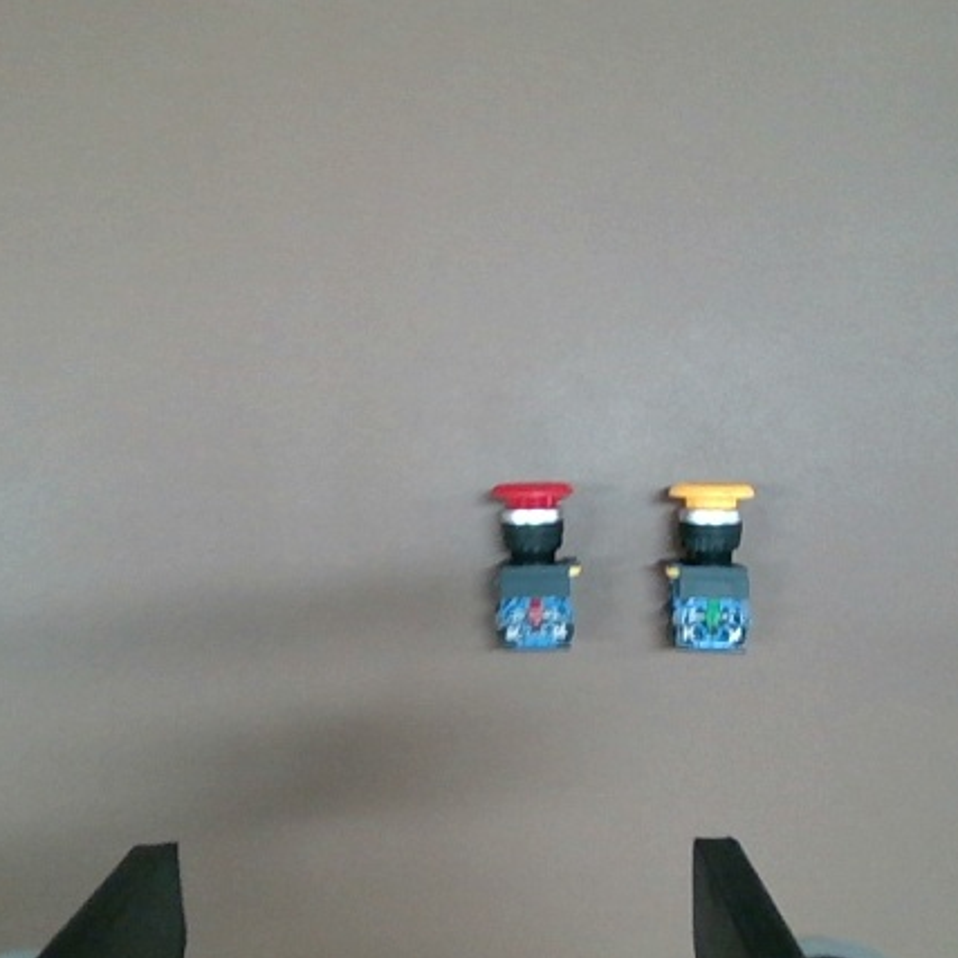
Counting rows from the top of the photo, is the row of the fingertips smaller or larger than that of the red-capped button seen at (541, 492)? larger
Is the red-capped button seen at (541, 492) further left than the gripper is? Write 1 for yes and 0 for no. 0
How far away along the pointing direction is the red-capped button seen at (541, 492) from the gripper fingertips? 244mm
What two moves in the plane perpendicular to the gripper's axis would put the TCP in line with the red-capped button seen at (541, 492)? right by 35mm; up by 54mm
